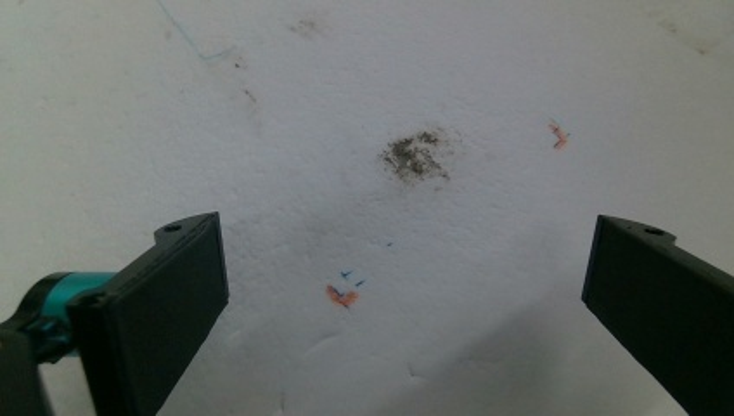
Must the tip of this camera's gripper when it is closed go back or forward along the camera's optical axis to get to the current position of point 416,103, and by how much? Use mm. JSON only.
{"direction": "forward", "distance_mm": 32}

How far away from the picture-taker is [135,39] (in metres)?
0.148

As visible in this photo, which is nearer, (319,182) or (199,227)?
(199,227)

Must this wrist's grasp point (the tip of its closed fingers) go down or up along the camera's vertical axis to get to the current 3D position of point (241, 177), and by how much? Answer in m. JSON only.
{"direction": "up", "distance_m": 0.018}

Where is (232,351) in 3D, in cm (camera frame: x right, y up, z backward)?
(-3.8, -4.0, -10.5)

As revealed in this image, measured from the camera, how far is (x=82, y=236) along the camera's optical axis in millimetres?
114

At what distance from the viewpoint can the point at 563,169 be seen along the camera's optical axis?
13.8 centimetres

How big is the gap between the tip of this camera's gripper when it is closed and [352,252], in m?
0.017

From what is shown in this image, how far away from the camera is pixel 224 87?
141 millimetres

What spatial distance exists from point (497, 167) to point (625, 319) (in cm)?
6.9

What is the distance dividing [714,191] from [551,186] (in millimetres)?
63

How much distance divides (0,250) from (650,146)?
22.5 cm

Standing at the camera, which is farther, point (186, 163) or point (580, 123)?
point (580, 123)

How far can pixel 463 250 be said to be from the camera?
122 millimetres

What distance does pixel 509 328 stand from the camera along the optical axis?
11.3cm

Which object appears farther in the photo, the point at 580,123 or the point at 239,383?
the point at 580,123

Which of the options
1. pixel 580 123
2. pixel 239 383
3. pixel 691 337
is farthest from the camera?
pixel 580 123

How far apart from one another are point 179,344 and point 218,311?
0.021 meters

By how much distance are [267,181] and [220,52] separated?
2.44 inches

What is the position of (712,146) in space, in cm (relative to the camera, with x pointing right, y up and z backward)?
(13.6, 2.4, -14.7)

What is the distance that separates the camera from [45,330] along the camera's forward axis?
0.065 metres

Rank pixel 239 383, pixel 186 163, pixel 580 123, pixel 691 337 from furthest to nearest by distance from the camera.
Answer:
pixel 580 123 > pixel 186 163 > pixel 239 383 > pixel 691 337

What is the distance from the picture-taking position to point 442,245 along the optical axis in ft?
0.401

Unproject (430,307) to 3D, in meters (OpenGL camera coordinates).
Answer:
(0.019, -0.030, -0.114)

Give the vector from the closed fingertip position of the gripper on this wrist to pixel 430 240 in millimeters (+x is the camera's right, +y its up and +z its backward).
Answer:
(11, -3, -9)

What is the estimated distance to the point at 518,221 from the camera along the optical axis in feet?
0.420

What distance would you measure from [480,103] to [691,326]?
0.104 m
